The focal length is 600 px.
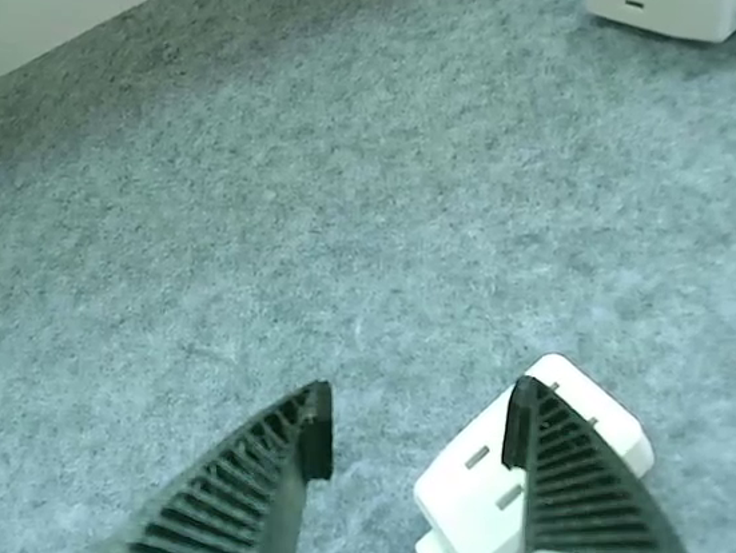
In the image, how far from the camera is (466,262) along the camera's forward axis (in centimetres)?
18.7

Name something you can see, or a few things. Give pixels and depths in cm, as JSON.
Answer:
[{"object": "outlet socket", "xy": [485, 501], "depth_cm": 13.2}]

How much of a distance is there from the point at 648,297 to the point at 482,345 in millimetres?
46

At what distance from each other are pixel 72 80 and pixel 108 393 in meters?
0.236

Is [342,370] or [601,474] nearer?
[601,474]

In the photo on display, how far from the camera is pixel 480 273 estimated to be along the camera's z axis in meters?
0.184

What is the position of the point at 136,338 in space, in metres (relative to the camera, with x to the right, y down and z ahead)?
(-0.092, 0.025, 0.245)

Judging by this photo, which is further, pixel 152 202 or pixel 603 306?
pixel 152 202

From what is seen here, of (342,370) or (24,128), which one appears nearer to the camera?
(342,370)

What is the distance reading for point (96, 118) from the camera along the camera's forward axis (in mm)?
345

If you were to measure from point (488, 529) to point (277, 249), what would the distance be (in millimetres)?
135

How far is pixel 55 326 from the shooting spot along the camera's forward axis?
10.81 inches

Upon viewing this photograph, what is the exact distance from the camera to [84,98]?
365mm

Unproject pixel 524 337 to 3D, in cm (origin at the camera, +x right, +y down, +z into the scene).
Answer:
(4.4, 1.7, 16.8)

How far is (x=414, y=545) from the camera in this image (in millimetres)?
156

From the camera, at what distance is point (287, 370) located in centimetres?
20.2

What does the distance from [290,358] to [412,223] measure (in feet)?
0.201

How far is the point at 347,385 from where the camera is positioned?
0.617ft
